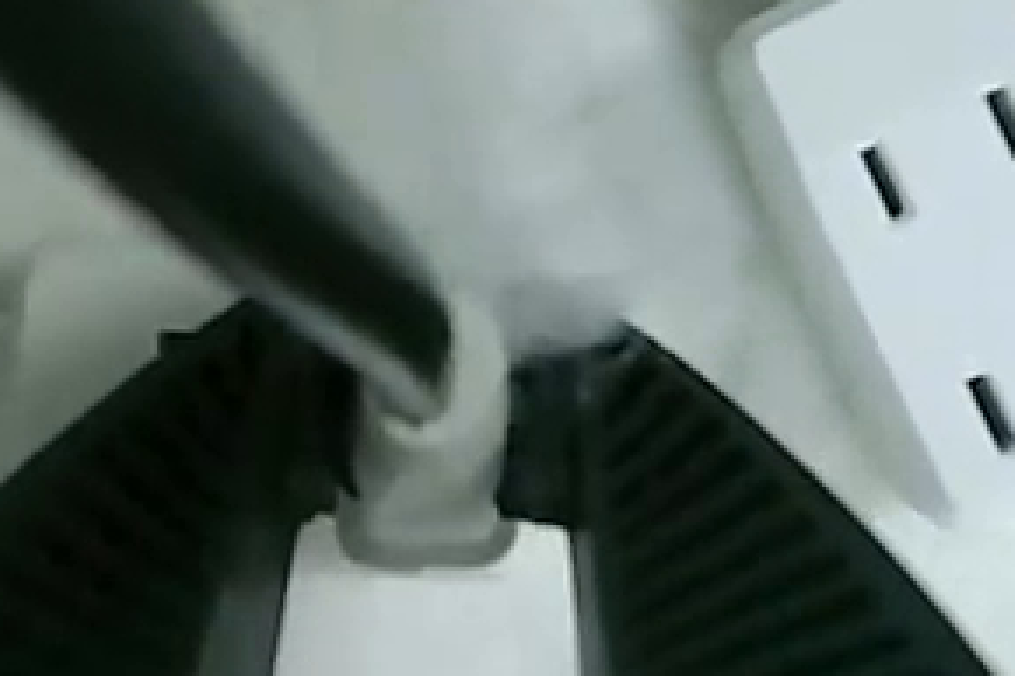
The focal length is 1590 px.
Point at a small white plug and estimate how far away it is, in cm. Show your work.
Location: (421, 478)
Edges: (355, 432), (505, 432)
Size in the image = 505 - 355 = 150 px
Real size ≈ 1.1 cm
Depth = focal length * real size / size in the image = 1590 * 1.1 / 150 = 11.7 cm
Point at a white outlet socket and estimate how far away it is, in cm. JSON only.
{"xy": [974, 218], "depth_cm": 13.8}
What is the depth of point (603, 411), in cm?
12.0
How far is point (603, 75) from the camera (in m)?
0.15
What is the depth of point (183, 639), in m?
0.09
